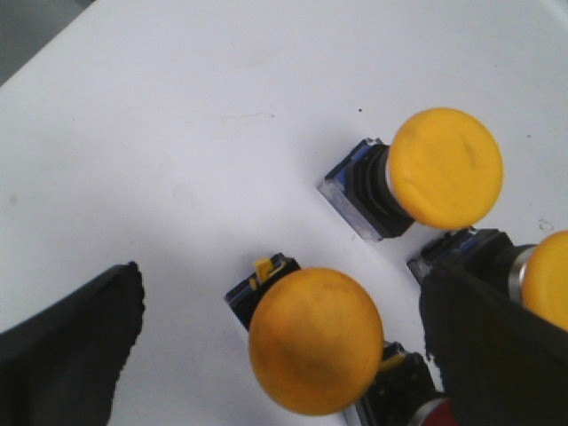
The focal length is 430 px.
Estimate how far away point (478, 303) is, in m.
0.087
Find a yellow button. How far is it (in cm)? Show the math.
Pixel: (445, 157)
Endpoints: (445, 108), (445, 229)
Size in the image = 229 − 108 = 121 px
Physical size ≈ 3.8 cm
Depth = focal length × physical size / size in the image = 430 × 3.8 / 121 = 13.5 cm
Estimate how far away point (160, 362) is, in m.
0.179
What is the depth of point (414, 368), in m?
0.157
